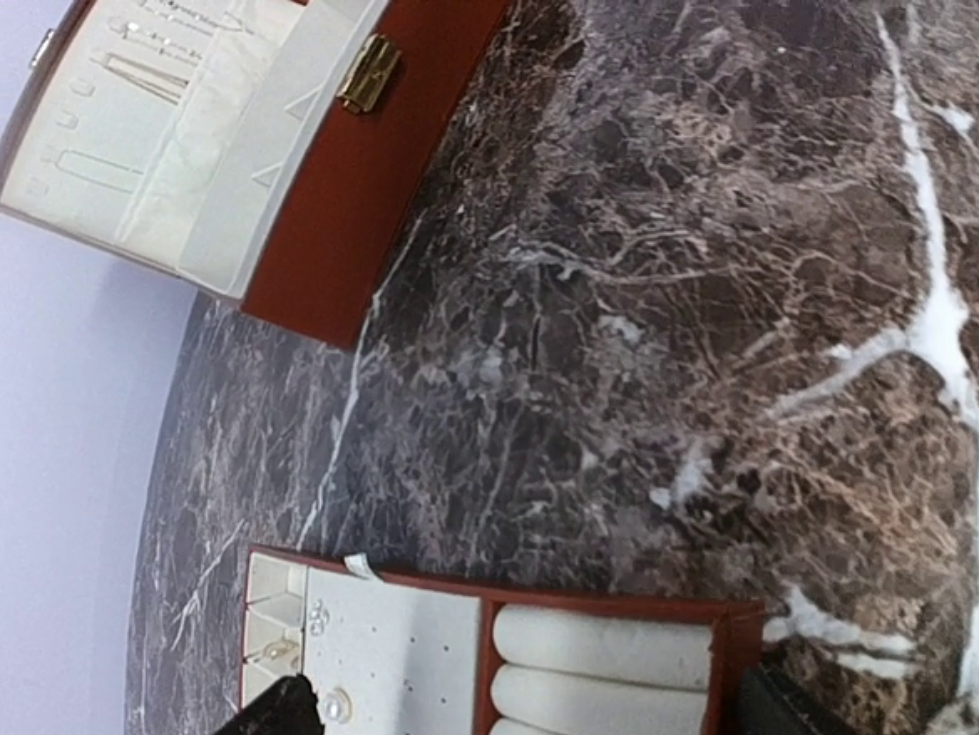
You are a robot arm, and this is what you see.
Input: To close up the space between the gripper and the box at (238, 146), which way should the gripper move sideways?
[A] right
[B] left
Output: B
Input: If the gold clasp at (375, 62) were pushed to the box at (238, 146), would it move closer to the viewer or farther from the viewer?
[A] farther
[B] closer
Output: A
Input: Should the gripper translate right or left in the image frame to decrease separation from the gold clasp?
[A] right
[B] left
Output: B
